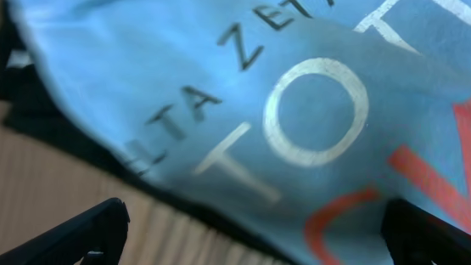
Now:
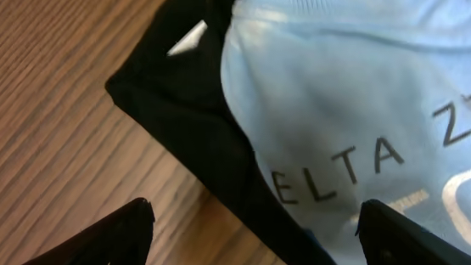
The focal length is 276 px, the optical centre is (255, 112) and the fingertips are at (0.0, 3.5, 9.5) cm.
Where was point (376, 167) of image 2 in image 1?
[196, 116]
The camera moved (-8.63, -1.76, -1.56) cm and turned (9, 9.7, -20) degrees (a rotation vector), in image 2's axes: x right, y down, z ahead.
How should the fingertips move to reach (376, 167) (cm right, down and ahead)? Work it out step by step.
Same point in image 1: (196, 116)
Lens distortion: small
With the camera's turn undone = (196, 116) rotated by (-9, -9.7, 20) degrees = (140, 130)
Parallax in x = 140 - 376 = -236 px
Pixels from centre = 140 - 255 = -115 px
Depth = (focal length * move right - pixels from centre * move ahead) / parallax = (276 * (-8.63) - (-115) * (-1.56)) / (-236) = (-2381.88 - 179.4) / (-236) = -2561.28 / (-236) = 10.9 cm
Right of the camera = (x - centre x) * depth / focal length = (376 - 255) * 10.9 / 276 = 4.8 cm
Down from the camera = (y - centre y) * depth / focal length = (167 - 112) * 10.9 / 276 = 2.2 cm
From the fingertips = (right, down, depth) - fingertips = (4.8, 2.2, 10.9) - (0.0, 3.5, 9.5) = (4.8, -1.3, 1.4) cm
Would the fingertips close on that exact spot? no
